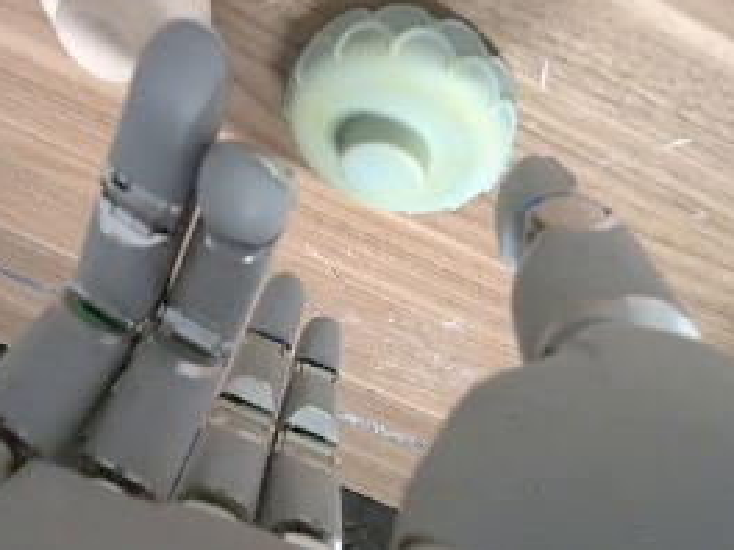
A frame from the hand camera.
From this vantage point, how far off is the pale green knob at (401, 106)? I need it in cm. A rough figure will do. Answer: 17 cm
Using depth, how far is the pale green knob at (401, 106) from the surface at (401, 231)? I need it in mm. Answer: 83 mm
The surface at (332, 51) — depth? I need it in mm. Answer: 165 mm
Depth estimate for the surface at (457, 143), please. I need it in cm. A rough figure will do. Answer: 17 cm
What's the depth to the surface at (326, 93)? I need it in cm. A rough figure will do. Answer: 17 cm
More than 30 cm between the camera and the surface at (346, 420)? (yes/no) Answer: Yes
